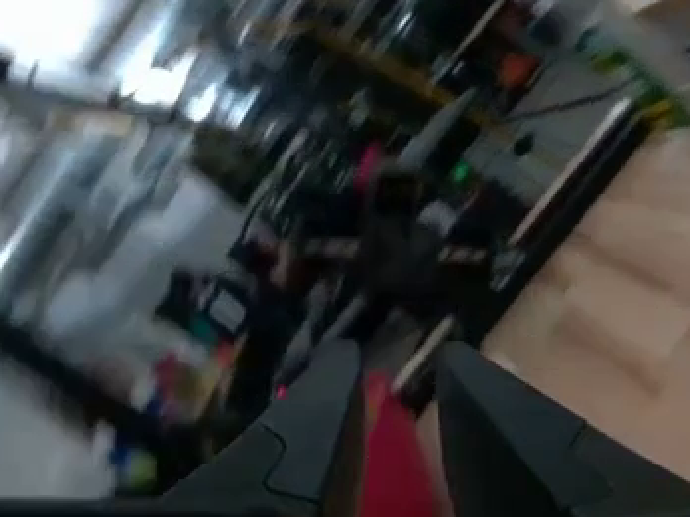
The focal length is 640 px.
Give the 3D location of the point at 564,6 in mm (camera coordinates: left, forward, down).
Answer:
(-204, 597, -234)

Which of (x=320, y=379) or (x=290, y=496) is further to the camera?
(x=320, y=379)

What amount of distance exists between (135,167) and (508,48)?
2.737 m

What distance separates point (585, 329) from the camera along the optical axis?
545mm

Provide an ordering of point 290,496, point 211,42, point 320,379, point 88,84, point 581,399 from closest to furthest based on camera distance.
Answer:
point 290,496
point 320,379
point 581,399
point 88,84
point 211,42

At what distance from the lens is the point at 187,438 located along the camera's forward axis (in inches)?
30.77

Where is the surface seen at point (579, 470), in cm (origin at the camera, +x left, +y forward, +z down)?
(-2.3, 6.4, 2.1)

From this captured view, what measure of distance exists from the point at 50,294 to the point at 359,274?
4007 mm

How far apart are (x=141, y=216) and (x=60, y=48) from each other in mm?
1330

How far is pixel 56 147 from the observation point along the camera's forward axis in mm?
3950

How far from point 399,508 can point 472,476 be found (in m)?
0.424

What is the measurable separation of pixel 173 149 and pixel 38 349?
12.536 feet

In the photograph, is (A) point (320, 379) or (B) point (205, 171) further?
(B) point (205, 171)

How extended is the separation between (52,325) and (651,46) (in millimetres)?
4124

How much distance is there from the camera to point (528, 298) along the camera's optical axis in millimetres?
710

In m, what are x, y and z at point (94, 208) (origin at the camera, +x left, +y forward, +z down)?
(1.662, 4.245, -0.328)

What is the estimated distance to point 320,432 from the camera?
7.2 centimetres

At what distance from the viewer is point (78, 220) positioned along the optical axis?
13.803 ft

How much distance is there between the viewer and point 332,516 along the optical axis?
71mm

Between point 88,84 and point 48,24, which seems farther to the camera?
point 88,84

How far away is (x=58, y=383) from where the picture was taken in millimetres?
777

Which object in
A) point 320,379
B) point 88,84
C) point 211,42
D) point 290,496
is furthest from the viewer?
point 211,42

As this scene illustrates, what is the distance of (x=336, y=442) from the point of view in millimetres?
71
